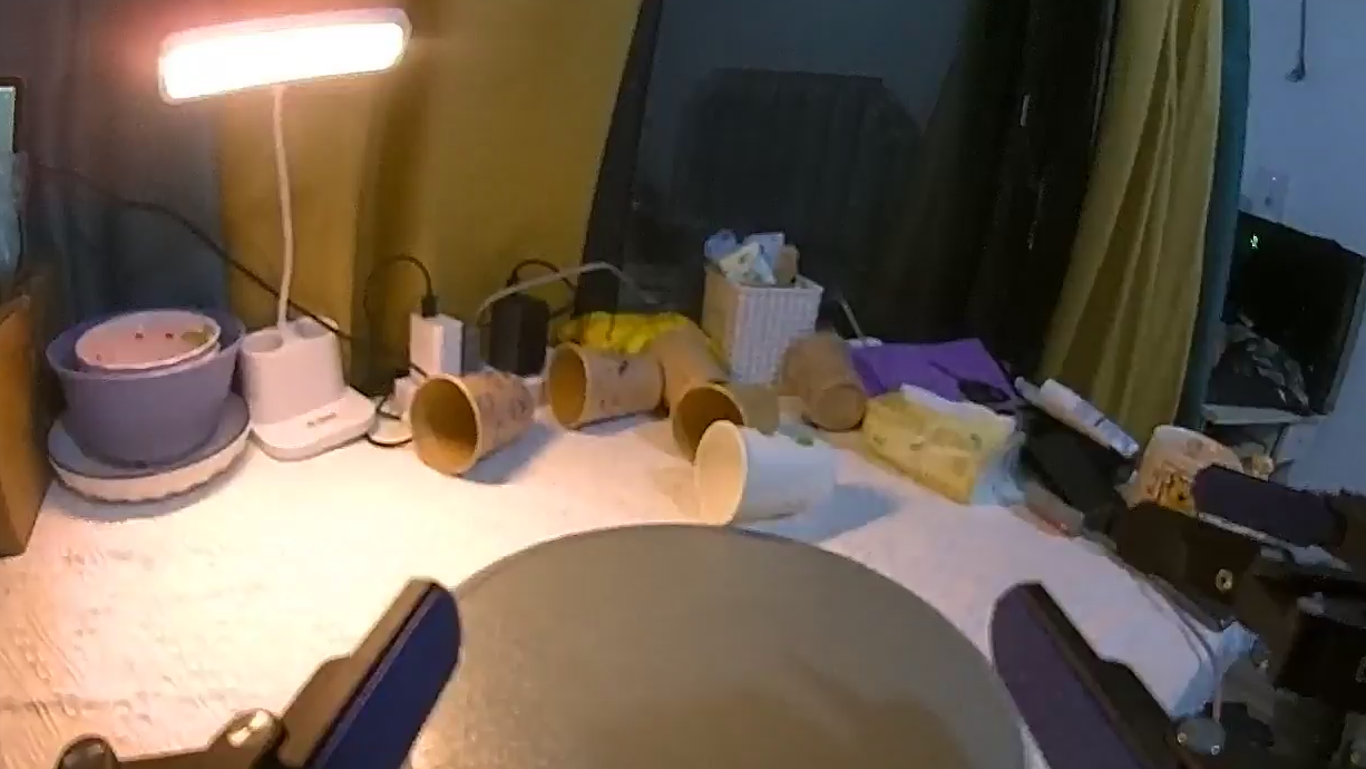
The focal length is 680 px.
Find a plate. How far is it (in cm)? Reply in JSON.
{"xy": [139, 339], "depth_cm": 38.9}
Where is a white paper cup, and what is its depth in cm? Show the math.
Location: (752, 474)
Opposite edges: (695, 473), (835, 473)
Size in pixels = 835 - 695 = 140 px
Real size ~ 10.1 cm
Depth = focal length * real size / size in pixels = 680 * 10.1 / 140 = 49.1 cm
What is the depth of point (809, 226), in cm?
101.3
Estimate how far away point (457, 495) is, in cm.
45.4
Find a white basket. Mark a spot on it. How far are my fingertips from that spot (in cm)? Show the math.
Where the fingertips would meet: pixel (719, 583), depth ~ 13.1 cm
White basket: pixel (752, 323), depth ~ 68.6 cm
Ahead = object depth - fingertip depth = 68.6 - 13.1 = 55.5 cm
Right of the fingertips ~ 3.2 cm
Down from the fingertips ~ -11.8 cm
Distance = sqrt(ahead**2 + right**2 + down**2) = sqrt(55.5**2 + 3.2**2 + (-11.8)**2) = 56.8 cm
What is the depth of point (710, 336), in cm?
73.3
